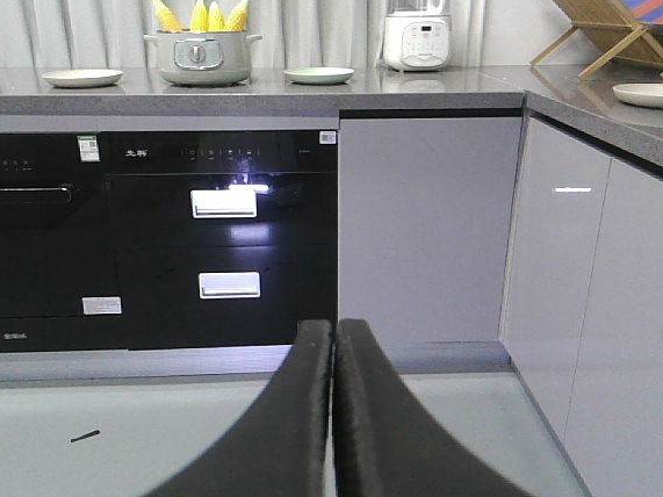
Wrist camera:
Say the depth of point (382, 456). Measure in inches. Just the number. 2.8
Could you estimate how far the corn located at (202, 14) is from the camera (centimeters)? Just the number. 156.7
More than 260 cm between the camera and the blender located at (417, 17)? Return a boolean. False
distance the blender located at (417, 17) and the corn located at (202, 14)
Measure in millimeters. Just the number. 634
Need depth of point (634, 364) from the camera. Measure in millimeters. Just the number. 981
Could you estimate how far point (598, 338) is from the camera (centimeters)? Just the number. 110.3
